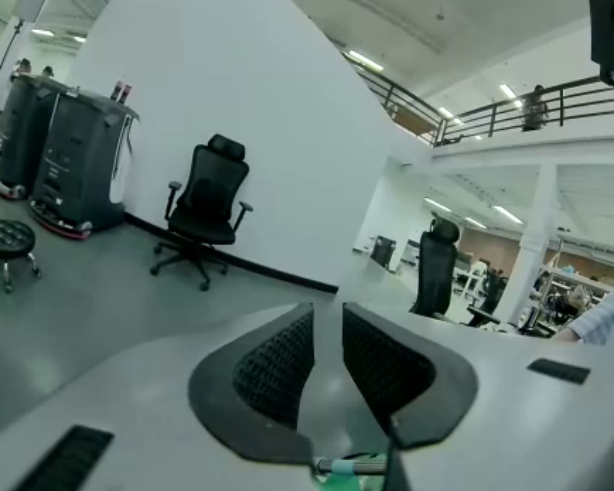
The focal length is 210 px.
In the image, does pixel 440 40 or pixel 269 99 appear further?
pixel 440 40

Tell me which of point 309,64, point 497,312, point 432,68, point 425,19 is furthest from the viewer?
point 432,68

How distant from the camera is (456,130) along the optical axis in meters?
3.32

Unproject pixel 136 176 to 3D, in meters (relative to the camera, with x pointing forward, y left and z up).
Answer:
(1.712, 1.667, 0.591)

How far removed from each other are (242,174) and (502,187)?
5046 millimetres

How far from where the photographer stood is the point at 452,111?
485.8 centimetres

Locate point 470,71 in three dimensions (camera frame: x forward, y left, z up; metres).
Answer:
(3.010, -3.739, 3.798)

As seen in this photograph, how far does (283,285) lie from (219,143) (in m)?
1.51

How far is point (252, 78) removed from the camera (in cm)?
161.3

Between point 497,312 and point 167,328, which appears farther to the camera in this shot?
point 497,312

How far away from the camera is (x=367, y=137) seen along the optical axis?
6.634 feet

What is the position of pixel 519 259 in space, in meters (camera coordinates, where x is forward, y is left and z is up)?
(1.859, -2.450, -0.295)

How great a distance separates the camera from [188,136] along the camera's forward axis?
169.8 cm

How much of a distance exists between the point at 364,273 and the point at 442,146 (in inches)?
115.68

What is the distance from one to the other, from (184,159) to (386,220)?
4.77 metres

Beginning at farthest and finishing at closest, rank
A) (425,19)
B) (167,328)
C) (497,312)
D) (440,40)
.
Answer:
(440,40) > (425,19) > (497,312) > (167,328)

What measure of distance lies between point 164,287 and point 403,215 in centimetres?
545.2

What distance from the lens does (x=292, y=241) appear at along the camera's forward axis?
7.299 feet

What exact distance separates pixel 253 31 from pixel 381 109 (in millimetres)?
1593

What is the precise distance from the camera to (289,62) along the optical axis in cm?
161.8

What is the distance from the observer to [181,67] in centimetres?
142.4

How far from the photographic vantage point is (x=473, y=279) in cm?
558.1

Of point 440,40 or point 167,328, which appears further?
point 440,40
